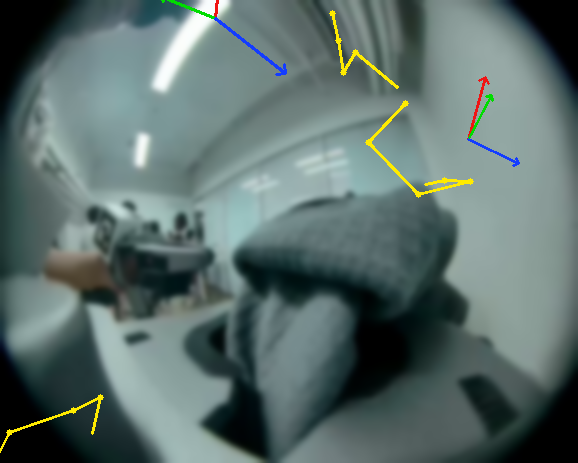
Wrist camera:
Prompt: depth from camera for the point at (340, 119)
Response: 1.38 meters

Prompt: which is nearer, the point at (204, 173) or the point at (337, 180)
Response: the point at (337, 180)

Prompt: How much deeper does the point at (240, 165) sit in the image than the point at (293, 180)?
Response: 0.59 meters

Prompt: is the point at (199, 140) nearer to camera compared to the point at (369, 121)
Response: no

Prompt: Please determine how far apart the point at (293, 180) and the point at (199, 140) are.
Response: 2.61 meters

